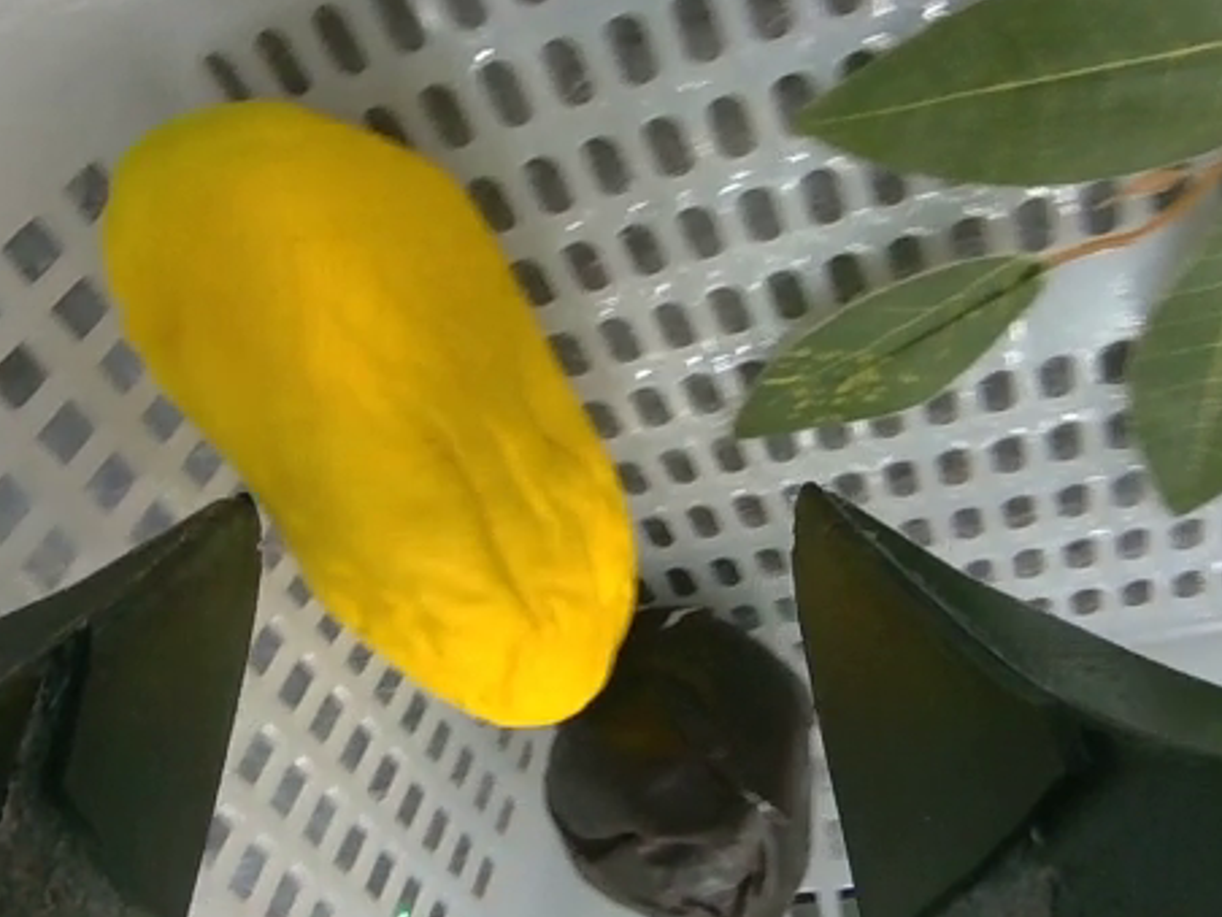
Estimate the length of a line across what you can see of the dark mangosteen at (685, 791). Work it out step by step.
Actual span: about 5.5 cm
Edges: (629, 905), (761, 641)
Span in pixels = sqrt((761 - 629)^2 + (905 - 641)^2) = 295 px
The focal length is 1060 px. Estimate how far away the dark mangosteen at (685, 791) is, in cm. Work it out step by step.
Distance from the camera = focal length * actual span / span in pixels = 1060 * 5.5 / 295 = 19.8 cm
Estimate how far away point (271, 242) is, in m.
0.123
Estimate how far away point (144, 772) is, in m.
0.105
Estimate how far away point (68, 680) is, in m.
0.088
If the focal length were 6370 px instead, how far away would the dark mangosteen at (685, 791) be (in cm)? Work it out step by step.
Distance from the camera = focal length * actual span / span in pixels = 6370 * 5.5 / 295 = 118.8 cm
